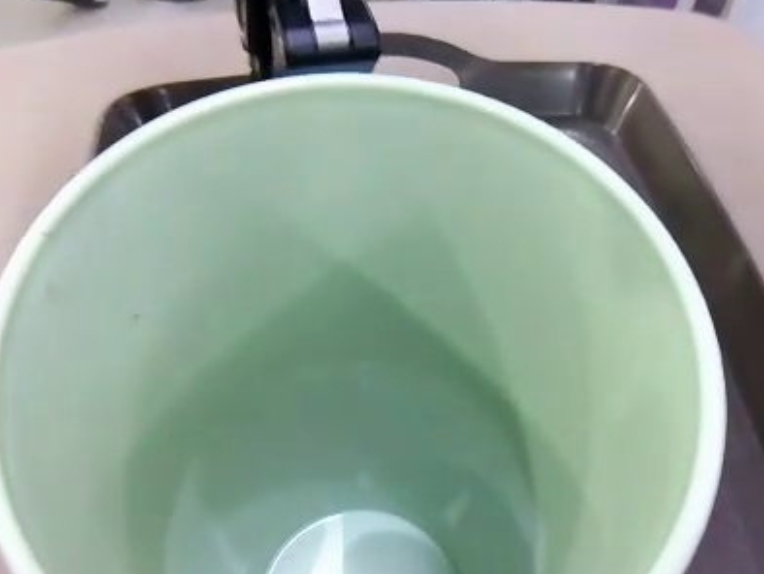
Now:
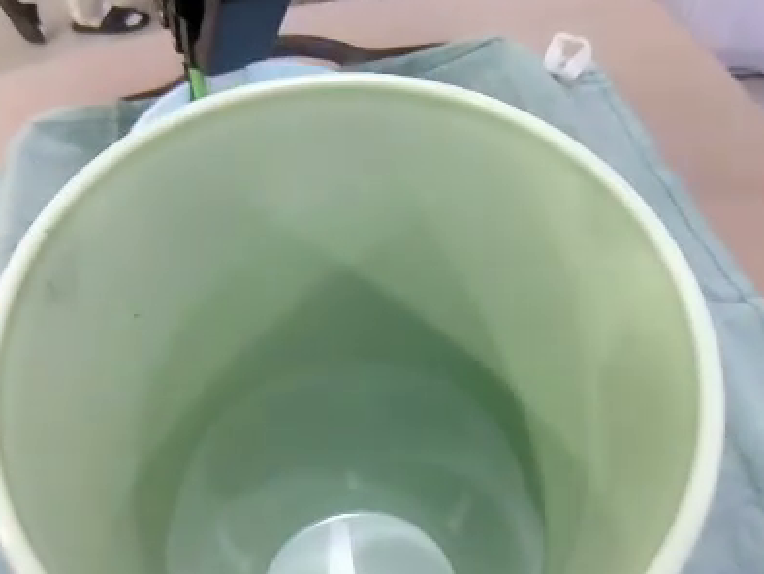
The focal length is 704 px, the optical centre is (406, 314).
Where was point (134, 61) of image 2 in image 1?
[226, 38]
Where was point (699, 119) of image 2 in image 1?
out of view
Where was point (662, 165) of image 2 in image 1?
out of view
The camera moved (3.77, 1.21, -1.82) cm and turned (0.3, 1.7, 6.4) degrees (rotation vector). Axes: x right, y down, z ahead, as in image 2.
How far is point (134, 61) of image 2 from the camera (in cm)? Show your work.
Match in image 1: (226, 38)
Lens distortion: too large to triangulate
Depth by eye ≈ 42.8 cm
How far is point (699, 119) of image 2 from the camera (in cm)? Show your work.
Match in image 1: out of view, so can't triangulate
Depth by eye ≈ 40.2 cm
